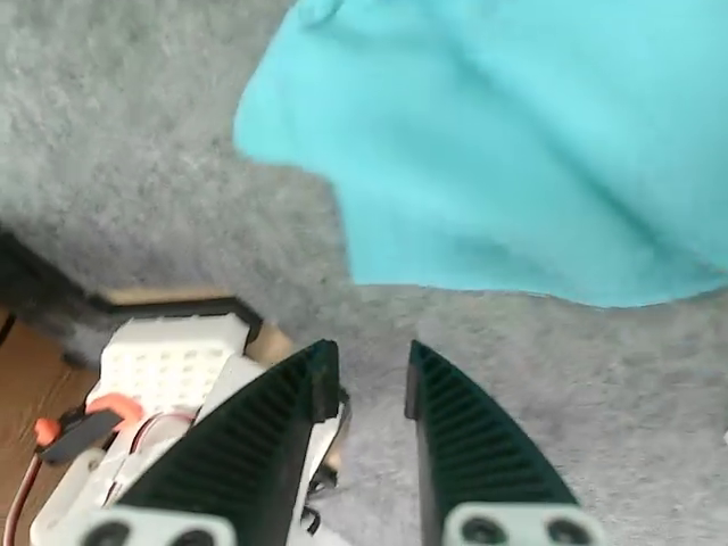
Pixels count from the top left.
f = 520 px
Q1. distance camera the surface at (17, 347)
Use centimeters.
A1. 22.7 cm

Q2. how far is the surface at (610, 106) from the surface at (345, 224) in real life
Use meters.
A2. 0.085 m

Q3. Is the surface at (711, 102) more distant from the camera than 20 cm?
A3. nope

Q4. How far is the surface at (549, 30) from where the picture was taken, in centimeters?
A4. 13.1 cm

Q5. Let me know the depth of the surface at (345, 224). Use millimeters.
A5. 173 mm

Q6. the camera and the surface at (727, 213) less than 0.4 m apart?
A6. yep

